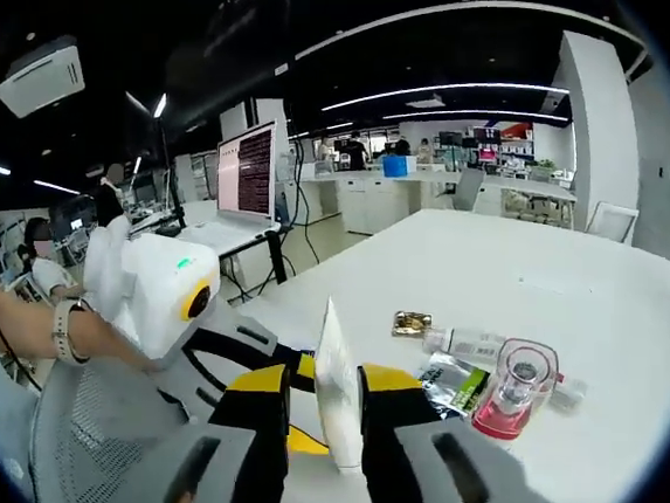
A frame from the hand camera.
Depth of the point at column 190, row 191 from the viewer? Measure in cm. Measured from the camera, the point at column 190, row 191 is 470.6 cm away.
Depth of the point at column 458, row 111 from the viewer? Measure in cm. The distance from the camera to the point at column 458, row 111 is 462.7 cm.
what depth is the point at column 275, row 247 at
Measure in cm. Looking through the camera, the point at column 275, row 247 is about 72.5 cm away.
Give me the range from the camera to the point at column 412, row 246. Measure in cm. The z-distance from the camera to the point at column 412, row 246 is 69.4 cm.
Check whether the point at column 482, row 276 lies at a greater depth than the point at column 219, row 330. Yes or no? Yes.
